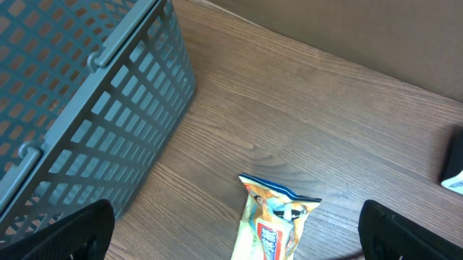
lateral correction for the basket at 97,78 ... Left
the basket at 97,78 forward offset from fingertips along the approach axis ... 0.148 meters
